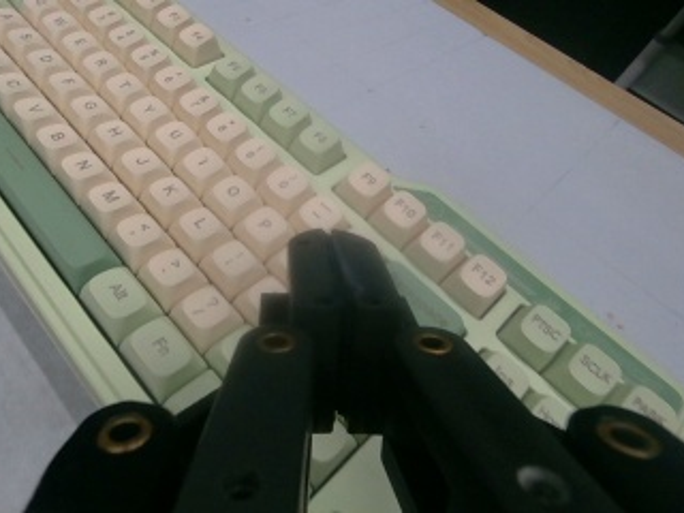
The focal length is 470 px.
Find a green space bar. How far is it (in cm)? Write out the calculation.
Pixel: (82, 255)
Opposite edges: (0, 191), (39, 162)
Size in pixels = √((39 - 0)² + (191 - 162)²) = 49 px
Actual size ≈ 1.7 cm
Depth = focal length × actual size / size in pixels = 470 × 1.7 / 49 = 16.3 cm
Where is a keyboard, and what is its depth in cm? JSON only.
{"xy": [142, 165], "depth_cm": 17.8}
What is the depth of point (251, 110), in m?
0.206
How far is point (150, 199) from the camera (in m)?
0.172
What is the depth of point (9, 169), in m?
0.167
